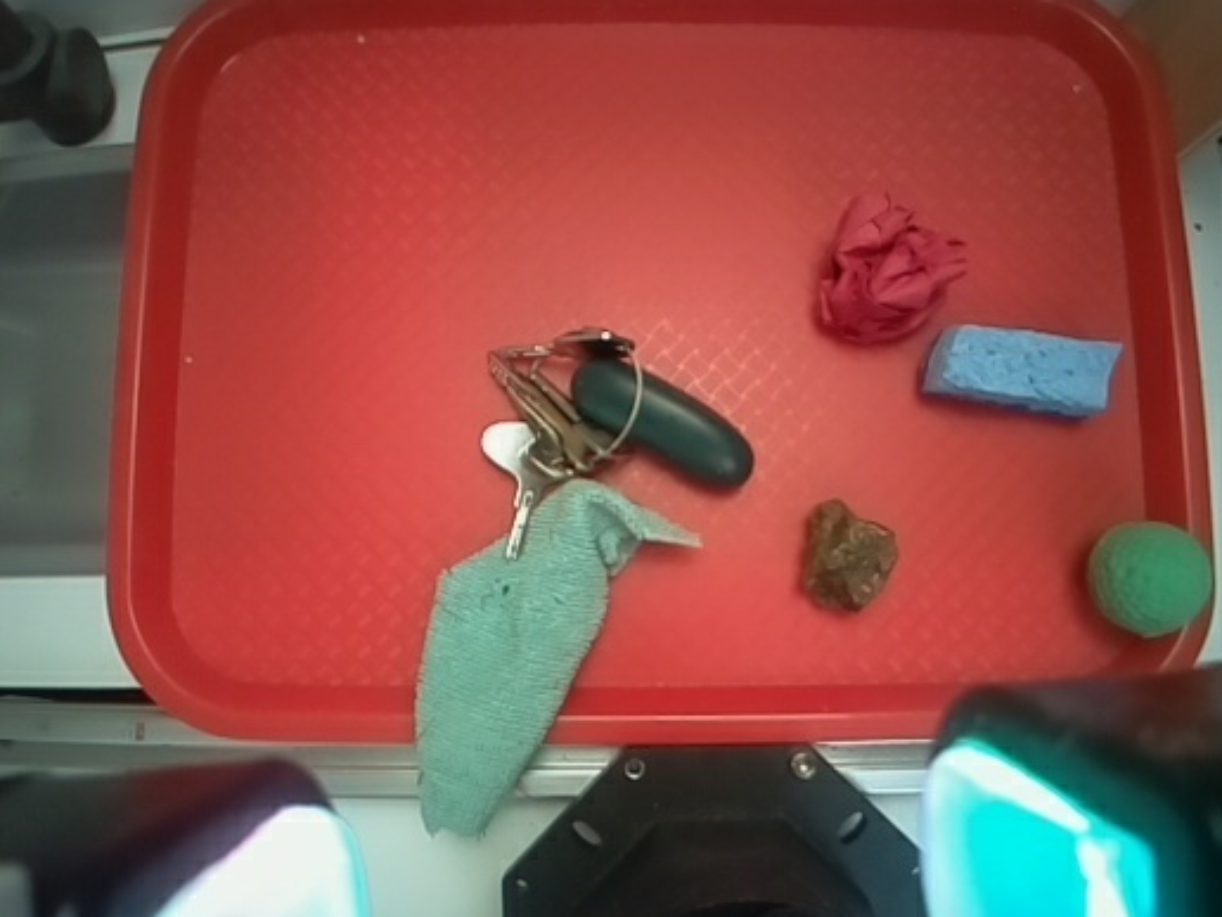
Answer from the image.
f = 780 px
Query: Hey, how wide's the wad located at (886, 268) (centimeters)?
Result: Roughly 4.7 cm.
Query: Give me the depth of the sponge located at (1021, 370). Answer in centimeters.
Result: It's roughly 27.6 cm from the lens.
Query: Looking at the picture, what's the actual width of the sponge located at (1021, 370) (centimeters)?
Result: About 2.8 cm, judging by the image.
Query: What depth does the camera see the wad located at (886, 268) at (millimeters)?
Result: Its depth is about 277 mm.
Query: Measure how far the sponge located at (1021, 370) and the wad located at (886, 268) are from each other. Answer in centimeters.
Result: I'd say 6.1 cm.
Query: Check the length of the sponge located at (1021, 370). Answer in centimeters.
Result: Around 6.8 cm long.
